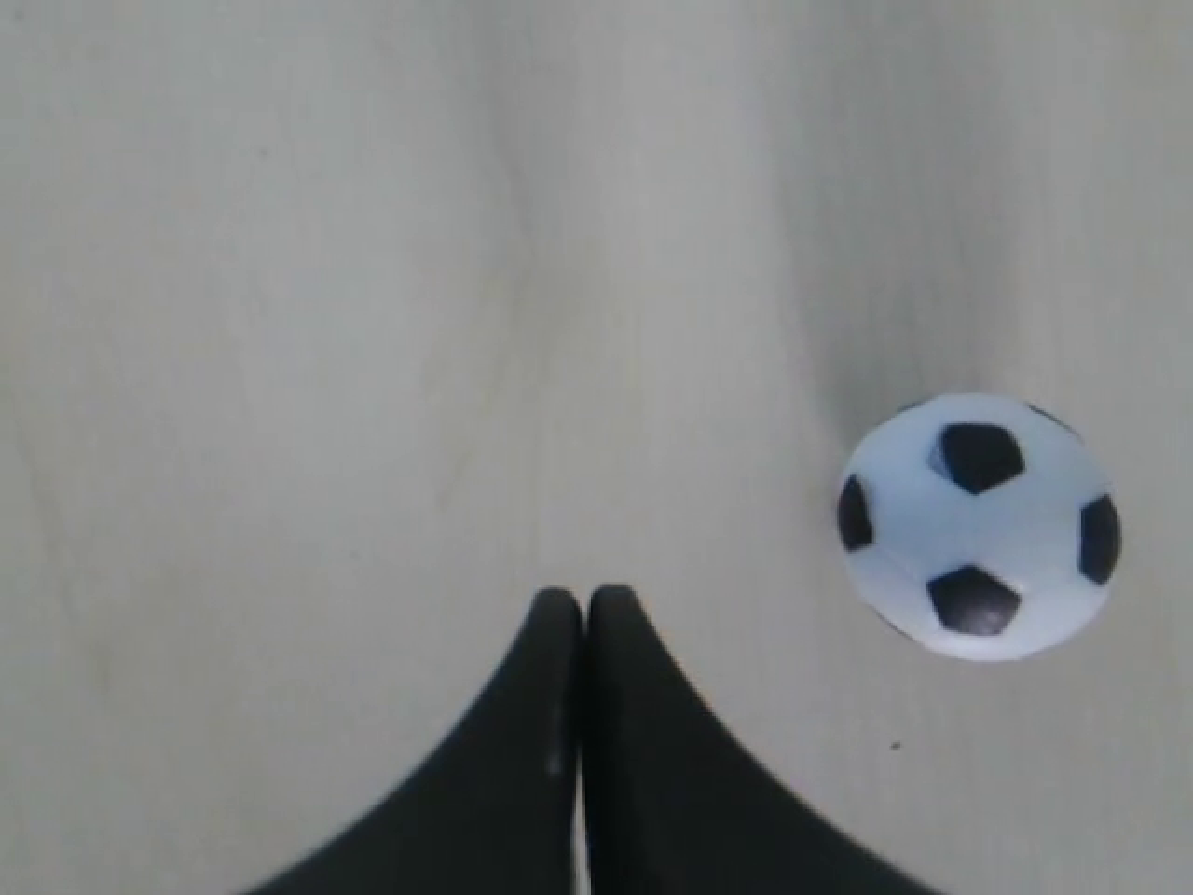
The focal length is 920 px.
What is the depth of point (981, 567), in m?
0.110
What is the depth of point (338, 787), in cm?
14.3
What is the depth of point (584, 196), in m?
0.139
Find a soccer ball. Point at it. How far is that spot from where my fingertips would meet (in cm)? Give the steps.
Where the fingertips would meet: at (589, 654), depth ~ 12.0 cm
Soccer ball: at (979, 528), depth ~ 11.0 cm
Forward = object depth - fingertip depth = 11.0 - 12.0 = -1.0 cm
Right of the fingertips ~ 4.7 cm
Down from the fingertips ~ -1.8 cm
Distance = sqrt(forward**2 + right**2 + down**2) = sqrt((-1.0)**2 + 4.7**2 + (-1.8)**2) = 5.1 cm
